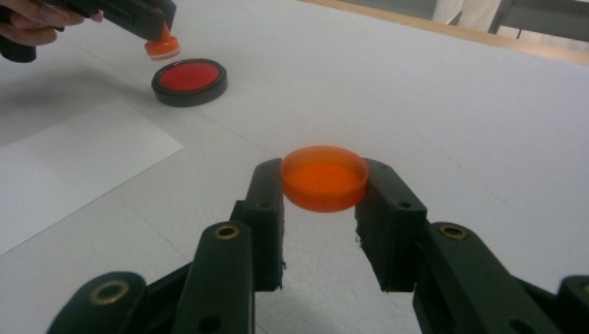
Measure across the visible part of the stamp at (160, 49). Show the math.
Physical span: about 2.6 cm
Edges: (150, 58), (176, 36)
Span in the image = sqrt((176 - 150)^2 + (58 - 36)^2) = 34 px
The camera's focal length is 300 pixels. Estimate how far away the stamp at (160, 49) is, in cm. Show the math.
Depth = focal length * physical span / span in the image = 300 * 2.6 / 34 = 22.9 cm
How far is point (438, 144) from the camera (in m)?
0.226
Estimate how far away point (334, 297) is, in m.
0.147
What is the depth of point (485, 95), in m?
0.272
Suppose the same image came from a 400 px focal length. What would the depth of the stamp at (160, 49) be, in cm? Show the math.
Depth = focal length * physical span / span in the image = 400 * 2.6 / 34 = 30.6 cm
